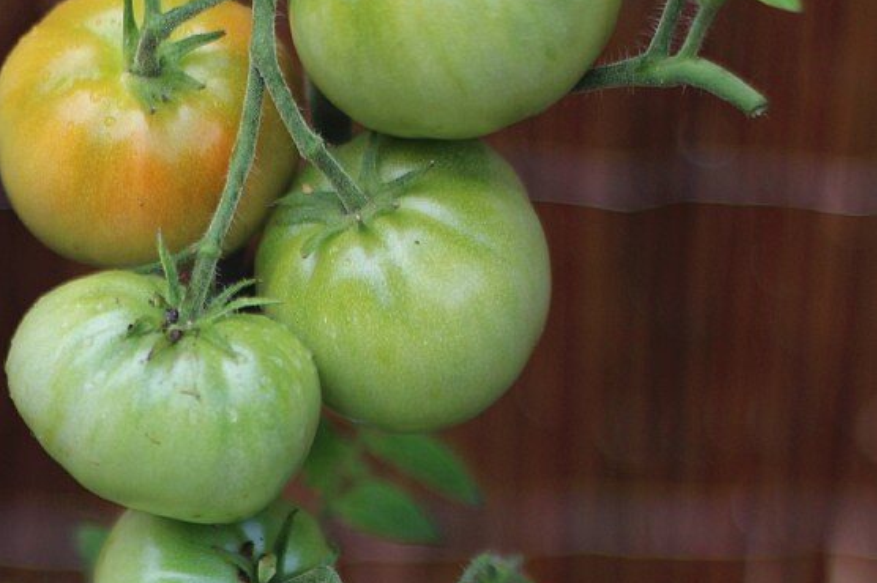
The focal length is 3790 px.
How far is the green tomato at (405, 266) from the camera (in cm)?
78.8
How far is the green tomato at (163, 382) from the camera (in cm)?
77.1
